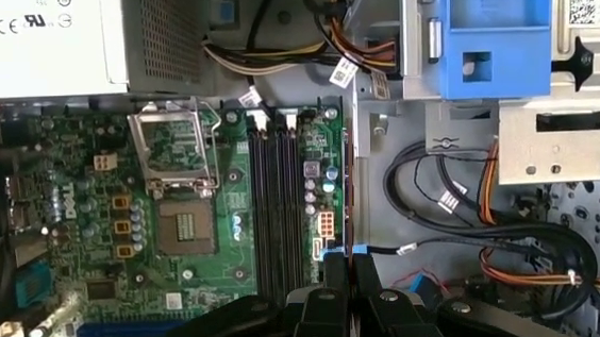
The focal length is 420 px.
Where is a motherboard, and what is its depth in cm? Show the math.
Position in the image: (168, 216)
Edge pixels: (48, 249), (342, 214)
Size in the image = sqrt((342 - 48)**2 + (249 - 214)**2) = 296 px
Real size ~ 22.2 cm
Distance = focal length * real size / size in the image = 420 * 22.2 / 296 = 31.5 cm
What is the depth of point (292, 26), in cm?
30.7
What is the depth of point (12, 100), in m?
0.18
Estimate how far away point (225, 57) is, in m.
0.29
